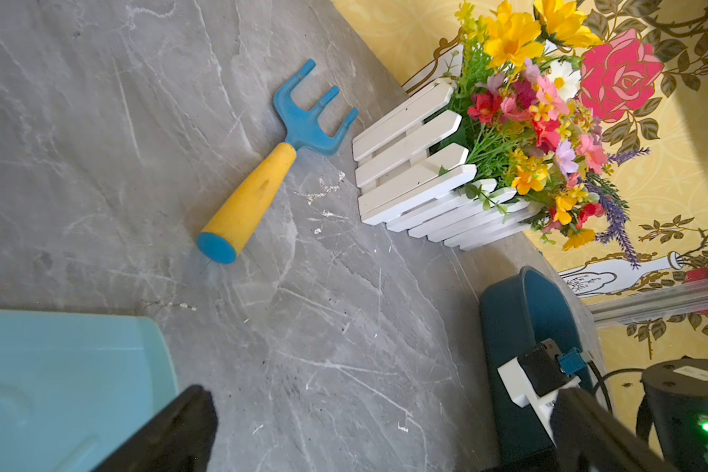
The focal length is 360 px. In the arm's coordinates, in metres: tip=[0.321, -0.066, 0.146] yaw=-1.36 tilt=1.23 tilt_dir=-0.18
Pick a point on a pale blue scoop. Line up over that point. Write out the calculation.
Pale blue scoop: pixel (0, 380)
Going straight down, the gripper lands at: (171, 431)
Offset right in the image: about -0.070 m
Offset up in the image: about 0.013 m
Image right, in the arm's axes = (cos(yaw), sin(yaw)) = (cos(-1.36), sin(-1.36)) = (0.209, -0.978)
Image up, in the arm's axes = (-sin(yaw), cos(yaw)) = (0.978, 0.209)
Move = offset right * image right + offset up * image up = -0.070 * (0.209, -0.978) + 0.013 * (0.978, 0.209) = (-0.002, 0.071) m
New position = tip + move = (0.321, -0.066) + (-0.002, 0.071) = (0.319, 0.005) m
Length of the move = sqrt((-0.002)^2 + 0.071^2) = 0.071 m
Lined up before moving (within 0.02 m)? 0.071 >= 0.02, so no
